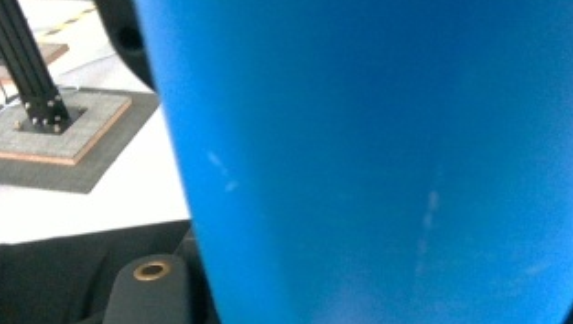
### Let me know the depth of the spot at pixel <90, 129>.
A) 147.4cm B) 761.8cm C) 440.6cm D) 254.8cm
A

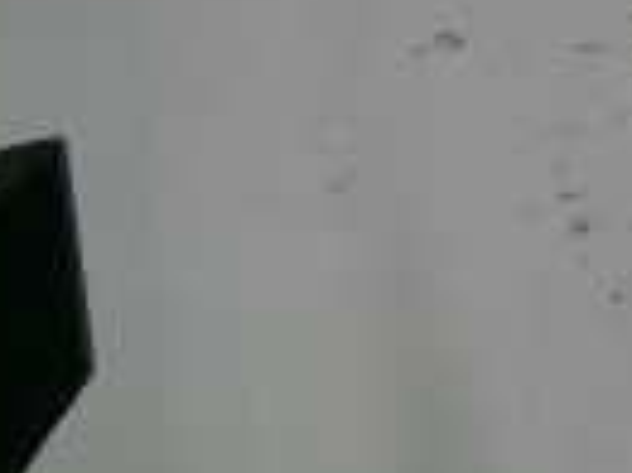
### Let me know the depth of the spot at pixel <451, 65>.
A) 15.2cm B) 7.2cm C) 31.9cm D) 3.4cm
C

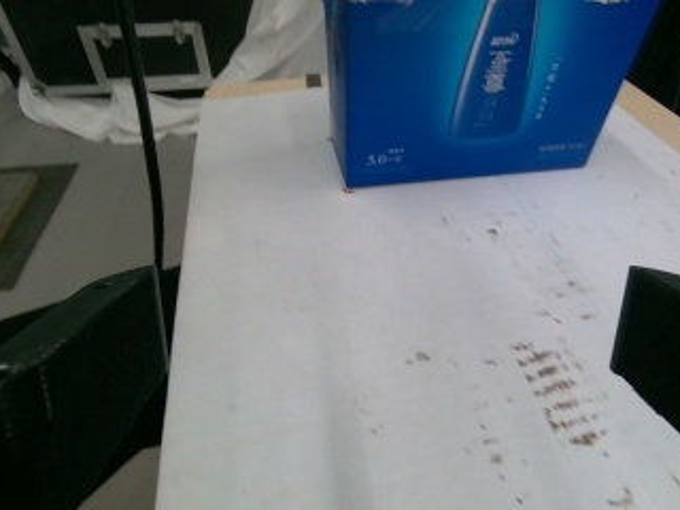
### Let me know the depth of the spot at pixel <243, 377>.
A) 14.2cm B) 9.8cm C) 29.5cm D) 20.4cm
C

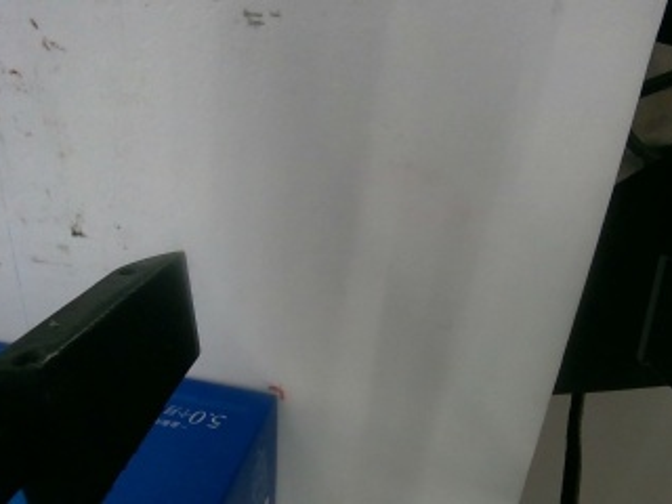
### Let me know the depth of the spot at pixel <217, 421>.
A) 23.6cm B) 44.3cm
A

